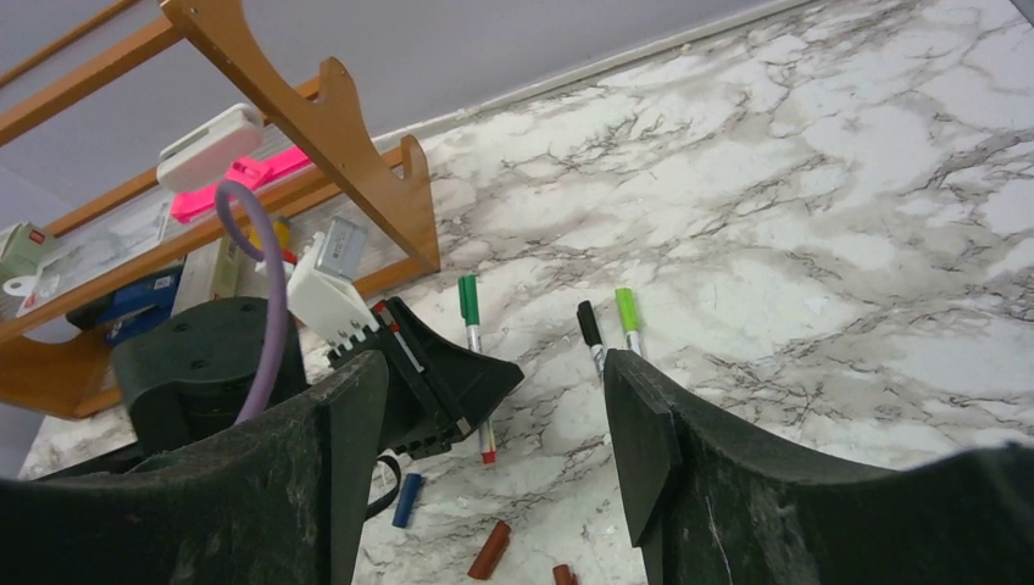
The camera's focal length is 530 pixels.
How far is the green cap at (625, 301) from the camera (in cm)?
44.4
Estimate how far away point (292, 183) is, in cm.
41.8
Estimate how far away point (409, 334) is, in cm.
32.7
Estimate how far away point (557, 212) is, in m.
0.51
